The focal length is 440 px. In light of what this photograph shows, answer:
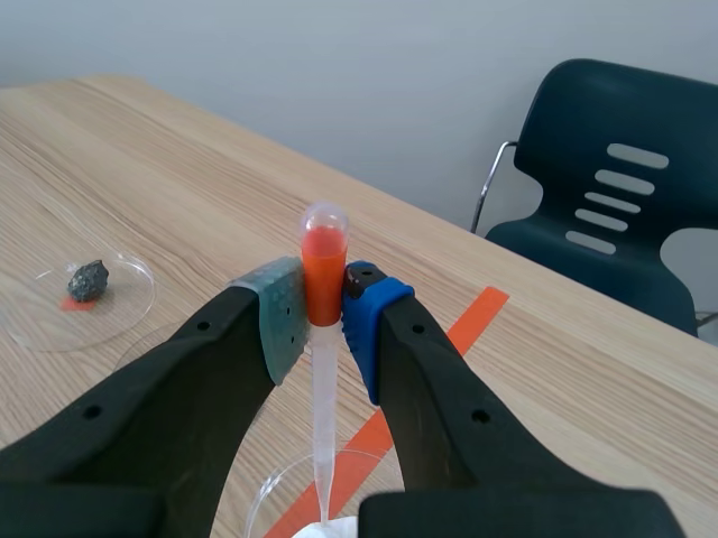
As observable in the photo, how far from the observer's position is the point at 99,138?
1.662 ft

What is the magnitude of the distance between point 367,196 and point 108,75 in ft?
1.667

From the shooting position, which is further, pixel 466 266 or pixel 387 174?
pixel 387 174

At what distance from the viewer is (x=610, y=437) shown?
264mm

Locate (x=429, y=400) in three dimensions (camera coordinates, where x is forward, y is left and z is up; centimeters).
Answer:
(6.6, -1.0, -2.0)

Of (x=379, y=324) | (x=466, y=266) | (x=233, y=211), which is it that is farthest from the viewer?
(x=233, y=211)

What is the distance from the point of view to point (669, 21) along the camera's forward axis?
77.6 centimetres

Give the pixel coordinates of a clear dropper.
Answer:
(322, 263)

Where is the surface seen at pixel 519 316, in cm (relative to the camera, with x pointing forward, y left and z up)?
(34.1, -12.0, -3.8)

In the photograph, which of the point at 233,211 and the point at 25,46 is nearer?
the point at 233,211

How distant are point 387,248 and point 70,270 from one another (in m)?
0.252

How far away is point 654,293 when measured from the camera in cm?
89.4

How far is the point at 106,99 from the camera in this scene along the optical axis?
23.71 inches

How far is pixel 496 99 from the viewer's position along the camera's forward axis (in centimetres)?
91.6

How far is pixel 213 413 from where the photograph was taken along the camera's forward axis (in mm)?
78

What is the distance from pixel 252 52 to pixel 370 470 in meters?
0.909

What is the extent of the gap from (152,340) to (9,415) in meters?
0.080

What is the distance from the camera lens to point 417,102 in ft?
3.106
